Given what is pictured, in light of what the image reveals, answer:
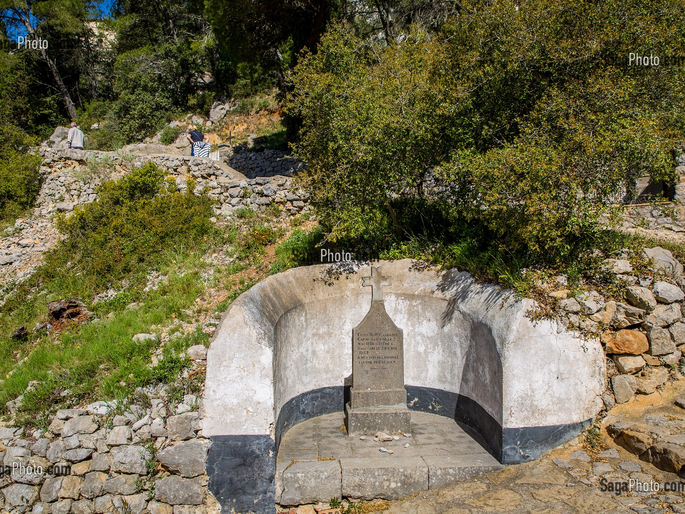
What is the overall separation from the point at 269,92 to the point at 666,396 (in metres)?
23.0

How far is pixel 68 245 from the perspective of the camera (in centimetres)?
1044

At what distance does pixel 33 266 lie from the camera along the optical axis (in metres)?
10.4

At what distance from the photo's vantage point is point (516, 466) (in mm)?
5687

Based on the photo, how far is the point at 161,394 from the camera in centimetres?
616

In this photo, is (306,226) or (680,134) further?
(306,226)

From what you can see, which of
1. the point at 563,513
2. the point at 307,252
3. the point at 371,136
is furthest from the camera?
the point at 307,252

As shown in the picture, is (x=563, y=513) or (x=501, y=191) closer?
(x=563, y=513)

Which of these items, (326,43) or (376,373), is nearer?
(376,373)

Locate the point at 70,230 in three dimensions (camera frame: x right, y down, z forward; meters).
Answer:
(-6.70, -0.67, 10.74)

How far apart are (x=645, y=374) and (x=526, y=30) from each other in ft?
17.8

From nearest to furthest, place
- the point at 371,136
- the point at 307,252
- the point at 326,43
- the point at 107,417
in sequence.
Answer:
the point at 107,417
the point at 371,136
the point at 307,252
the point at 326,43

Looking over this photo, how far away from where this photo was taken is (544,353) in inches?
226

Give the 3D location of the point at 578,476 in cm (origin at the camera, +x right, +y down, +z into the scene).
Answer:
(279, 259, 525)

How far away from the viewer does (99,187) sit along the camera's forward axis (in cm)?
1152

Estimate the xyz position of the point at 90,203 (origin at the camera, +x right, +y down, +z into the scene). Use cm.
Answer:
(-694, -148, 1197)

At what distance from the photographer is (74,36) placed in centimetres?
2473

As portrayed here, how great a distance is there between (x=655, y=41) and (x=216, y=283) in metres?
8.35

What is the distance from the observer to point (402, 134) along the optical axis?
7306 millimetres

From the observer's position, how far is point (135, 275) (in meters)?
9.38

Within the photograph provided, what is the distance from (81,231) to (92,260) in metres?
1.56

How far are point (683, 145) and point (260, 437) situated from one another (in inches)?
446

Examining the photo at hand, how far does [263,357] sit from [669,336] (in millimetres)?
5567
